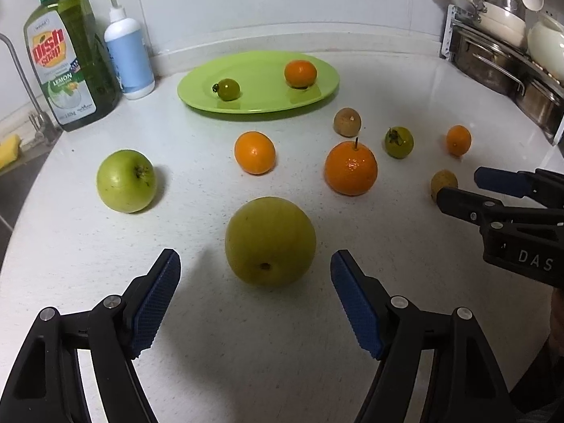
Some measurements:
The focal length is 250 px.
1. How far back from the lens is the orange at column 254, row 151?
18.9 centimetres.
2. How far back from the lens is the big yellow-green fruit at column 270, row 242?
11.4 centimetres.
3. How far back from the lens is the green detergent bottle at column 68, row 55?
23.5 centimetres.
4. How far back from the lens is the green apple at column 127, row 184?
16.2 centimetres.
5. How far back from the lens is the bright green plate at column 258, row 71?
35.5 centimetres.
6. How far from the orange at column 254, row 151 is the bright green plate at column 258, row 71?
22.6 centimetres.
